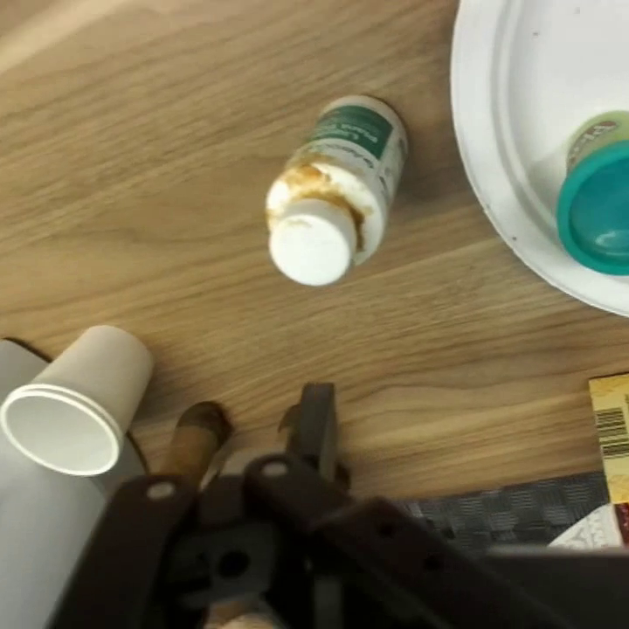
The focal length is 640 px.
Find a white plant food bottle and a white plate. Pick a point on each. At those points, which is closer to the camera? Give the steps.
White plant food bottle: at (332, 193), depth ≈ 21.3 cm
White plate: at (556, 59), depth ≈ 24.9 cm
Compare the depths: 21.3 < 24.9
Closer: white plant food bottle
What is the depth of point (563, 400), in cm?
35.7
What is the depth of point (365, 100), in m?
0.26
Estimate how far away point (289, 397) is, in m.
0.39
